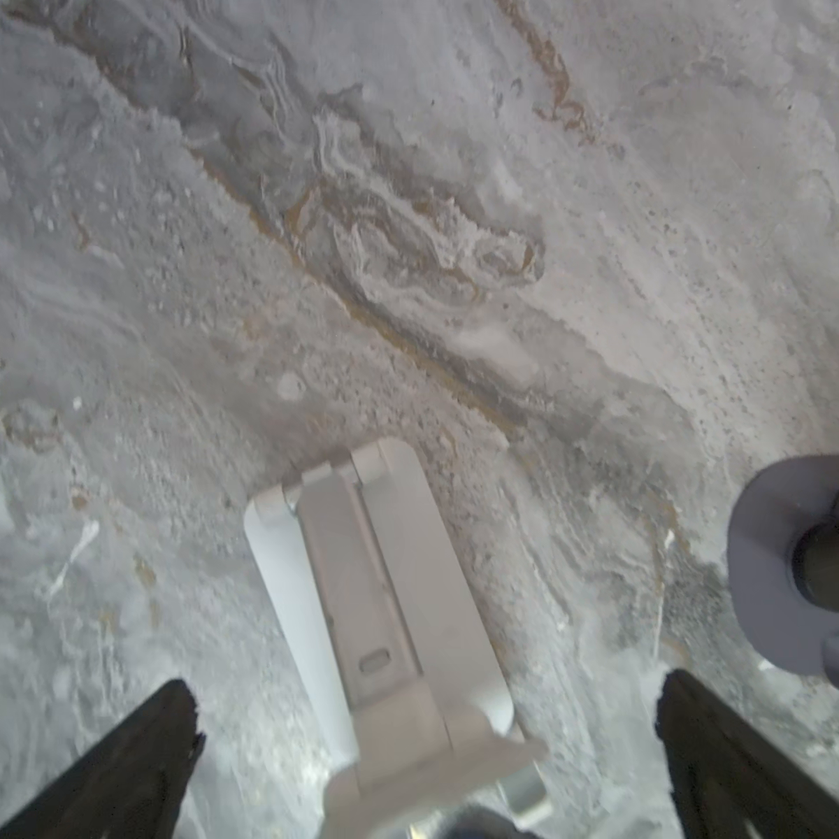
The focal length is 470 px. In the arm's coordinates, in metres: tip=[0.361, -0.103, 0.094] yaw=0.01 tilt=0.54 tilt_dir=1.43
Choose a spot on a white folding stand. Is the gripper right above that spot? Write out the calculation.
White folding stand: pixel (394, 756)
Spot straight below the gripper: (400, 596)
Gap right in the image ~ -0.004 m
Gap up in the image ~ -0.021 m
Image right, in the arm's axes = (cos(yaw), sin(yaw)) = (cos(0.01), sin(0.01)) = (1.000, 0.010)
Image up, in the arm's axes = (-sin(yaw), cos(yaw)) = (-0.010, 1.000)
Move = gap right * image right + gap up * image up = -0.004 * (1.000, 0.010) + (-0.021) * (-0.010, 1.000) = (-0.004, -0.021) m
Goal = tip + move = (0.361, -0.103) + (-0.004, -0.021) = (0.357, -0.124) m
Length of the move = sqrt((-0.004)**2 + (-0.021)**2) = 0.021 m
Lined up (within 0.02 m)? 0.021 >= 0.02, so no
